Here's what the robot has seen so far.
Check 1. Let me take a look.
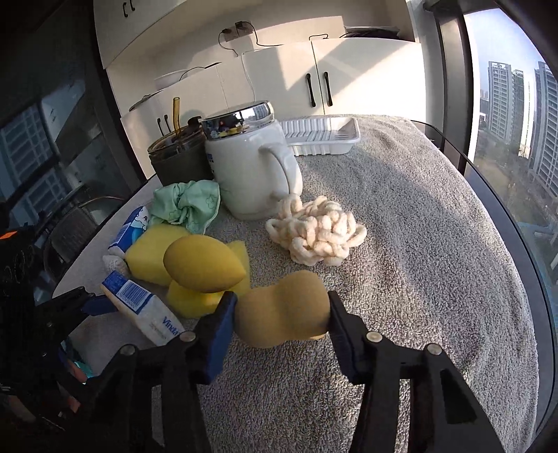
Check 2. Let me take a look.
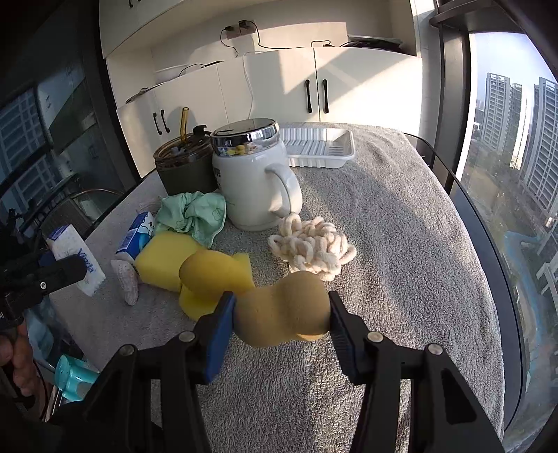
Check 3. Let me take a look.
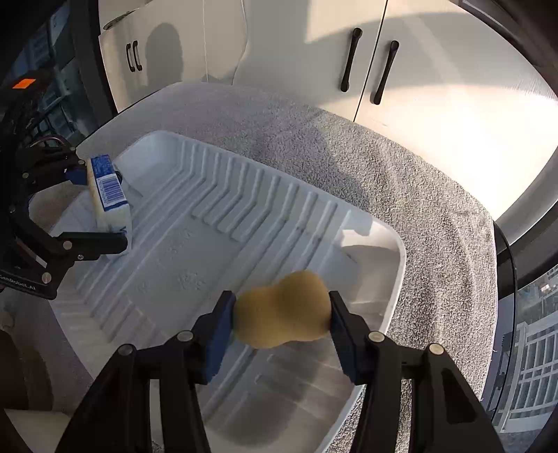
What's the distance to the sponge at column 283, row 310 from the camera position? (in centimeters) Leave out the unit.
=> 9.9
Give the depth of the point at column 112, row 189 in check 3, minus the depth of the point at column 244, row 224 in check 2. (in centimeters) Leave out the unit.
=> -14.1
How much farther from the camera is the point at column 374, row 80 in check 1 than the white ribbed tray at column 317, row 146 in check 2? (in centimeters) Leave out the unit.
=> 7.8
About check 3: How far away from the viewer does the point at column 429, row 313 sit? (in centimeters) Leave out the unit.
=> 13.5
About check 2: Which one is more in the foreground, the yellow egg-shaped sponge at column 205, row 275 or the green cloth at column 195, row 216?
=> yellow egg-shaped sponge
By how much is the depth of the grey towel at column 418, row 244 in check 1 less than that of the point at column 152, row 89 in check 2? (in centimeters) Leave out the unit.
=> 54.5
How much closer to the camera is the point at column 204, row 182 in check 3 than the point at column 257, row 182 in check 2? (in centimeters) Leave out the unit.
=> 2.9
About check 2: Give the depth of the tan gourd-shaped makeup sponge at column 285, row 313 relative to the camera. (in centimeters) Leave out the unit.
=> 9.9
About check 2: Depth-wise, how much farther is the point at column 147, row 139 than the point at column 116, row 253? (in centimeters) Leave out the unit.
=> 74.4
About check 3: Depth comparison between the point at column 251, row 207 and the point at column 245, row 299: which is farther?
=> point at column 251, row 207
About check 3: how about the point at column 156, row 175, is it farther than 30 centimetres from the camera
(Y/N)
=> N
